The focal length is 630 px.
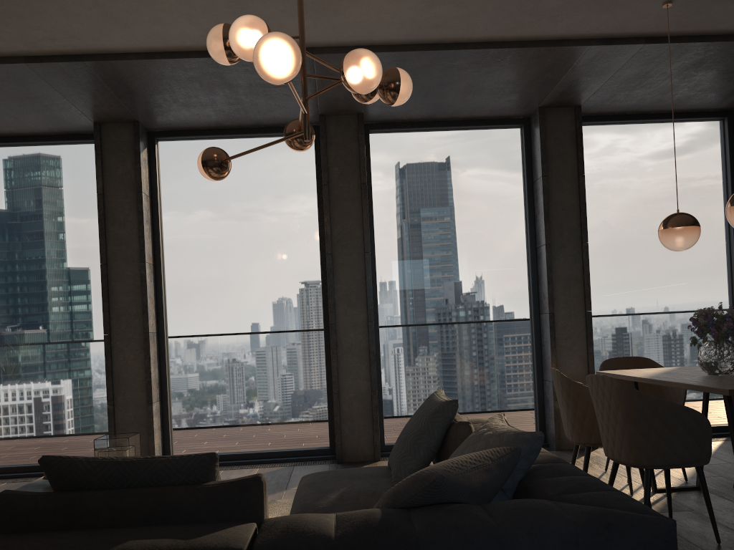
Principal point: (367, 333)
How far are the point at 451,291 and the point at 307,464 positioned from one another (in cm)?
201

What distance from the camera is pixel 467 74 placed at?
4755mm

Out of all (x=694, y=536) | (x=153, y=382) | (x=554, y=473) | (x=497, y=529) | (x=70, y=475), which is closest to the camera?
(x=497, y=529)

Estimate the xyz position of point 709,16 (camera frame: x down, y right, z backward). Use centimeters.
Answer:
(-207, 223, -412)

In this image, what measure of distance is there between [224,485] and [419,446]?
4.16 feet

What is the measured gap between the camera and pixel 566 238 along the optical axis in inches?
219

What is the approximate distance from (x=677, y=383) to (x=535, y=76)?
276 centimetres

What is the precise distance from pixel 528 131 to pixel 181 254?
334cm

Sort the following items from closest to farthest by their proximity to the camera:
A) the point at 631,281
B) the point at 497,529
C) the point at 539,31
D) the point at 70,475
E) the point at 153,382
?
the point at 497,529 < the point at 70,475 < the point at 539,31 < the point at 153,382 < the point at 631,281

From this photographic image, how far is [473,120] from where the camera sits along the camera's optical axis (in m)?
5.76

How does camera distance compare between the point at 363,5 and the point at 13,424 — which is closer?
the point at 363,5

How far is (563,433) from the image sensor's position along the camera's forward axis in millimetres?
5548

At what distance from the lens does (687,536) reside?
10.5 ft

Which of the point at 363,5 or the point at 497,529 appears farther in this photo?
the point at 363,5

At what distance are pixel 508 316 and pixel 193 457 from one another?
14.3 feet

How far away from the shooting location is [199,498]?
71.4 inches

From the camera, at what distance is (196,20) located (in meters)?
3.85

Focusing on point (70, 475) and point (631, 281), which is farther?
point (631, 281)

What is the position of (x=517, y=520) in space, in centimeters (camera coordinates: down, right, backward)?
(49, 39, -166)

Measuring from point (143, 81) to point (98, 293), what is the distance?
197cm

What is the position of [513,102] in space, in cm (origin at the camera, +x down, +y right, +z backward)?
(-196, 124, -537)

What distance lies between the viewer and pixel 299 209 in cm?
573

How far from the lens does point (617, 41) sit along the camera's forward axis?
4.37m
